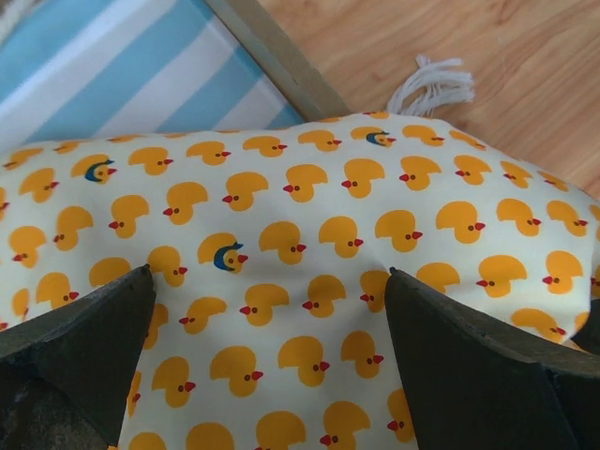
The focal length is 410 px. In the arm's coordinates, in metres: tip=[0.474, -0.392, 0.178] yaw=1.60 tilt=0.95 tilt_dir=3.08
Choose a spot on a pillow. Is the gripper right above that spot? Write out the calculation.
Pillow: pixel (269, 219)
Going straight down, the gripper lands at: (268, 276)
Gap right in the picture ≈ 0.000 m
Gap up in the picture ≈ 0.021 m
Picture right, in the arm's axes = (cos(yaw), sin(yaw)) = (cos(1.60), sin(1.60)) = (-0.029, 1.000)
Picture up, in the arm's axes = (-sin(yaw), cos(yaw)) = (-1.000, -0.029)
Move = gap right × picture right + gap up × picture up = 0.000 × (-0.029, 1.000) + 0.021 × (-1.000, -0.029) = (-0.021, -0.001) m
Goal = tip + move = (0.474, -0.392) + (-0.021, -0.001) = (0.453, -0.393) m
Length of the move = √((-0.021)² + (-0.001)²) = 0.021 m
Lined up (within 0.02 m)? 0.021 ≥ 0.02, so no
